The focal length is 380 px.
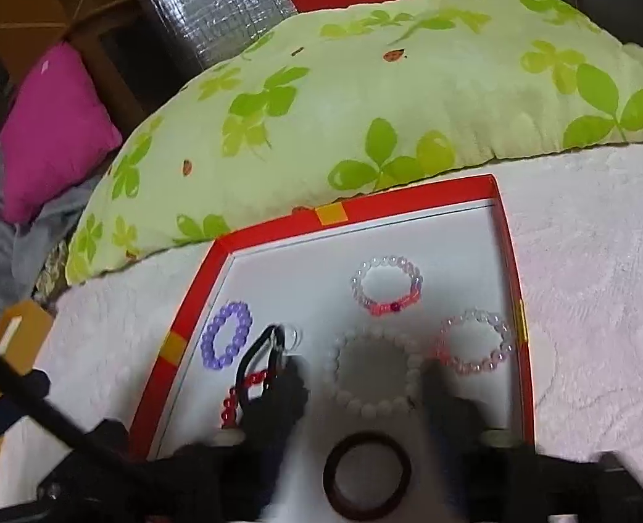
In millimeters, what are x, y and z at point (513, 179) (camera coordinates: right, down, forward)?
(164, -72, 291)

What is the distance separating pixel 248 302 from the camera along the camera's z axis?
1.055 ft

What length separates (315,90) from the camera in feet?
1.125

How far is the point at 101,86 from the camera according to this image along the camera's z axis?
29.25 inches

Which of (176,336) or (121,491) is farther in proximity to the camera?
(176,336)

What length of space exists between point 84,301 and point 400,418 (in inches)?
21.29

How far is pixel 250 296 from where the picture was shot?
12.84 inches

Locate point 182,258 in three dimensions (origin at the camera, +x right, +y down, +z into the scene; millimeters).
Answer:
(-173, -4, 451)

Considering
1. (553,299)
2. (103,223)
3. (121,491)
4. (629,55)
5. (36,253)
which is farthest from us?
(36,253)

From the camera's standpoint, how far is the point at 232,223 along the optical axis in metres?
0.406

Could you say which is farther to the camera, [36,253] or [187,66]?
[187,66]

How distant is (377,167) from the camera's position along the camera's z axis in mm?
334

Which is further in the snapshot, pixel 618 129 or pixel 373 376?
pixel 618 129

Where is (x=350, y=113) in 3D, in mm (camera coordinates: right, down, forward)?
(24, -132, 323)

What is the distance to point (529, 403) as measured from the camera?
0.148 meters

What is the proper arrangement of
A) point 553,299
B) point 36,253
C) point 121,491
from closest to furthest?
point 121,491
point 553,299
point 36,253

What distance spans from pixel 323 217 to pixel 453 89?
0.519ft

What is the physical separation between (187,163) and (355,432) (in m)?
0.344

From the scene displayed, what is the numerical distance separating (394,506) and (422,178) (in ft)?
0.889

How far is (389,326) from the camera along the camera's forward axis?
0.239 meters

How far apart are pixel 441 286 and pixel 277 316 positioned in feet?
0.417

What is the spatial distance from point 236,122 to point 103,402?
1.084 ft

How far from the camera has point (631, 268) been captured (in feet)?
0.619
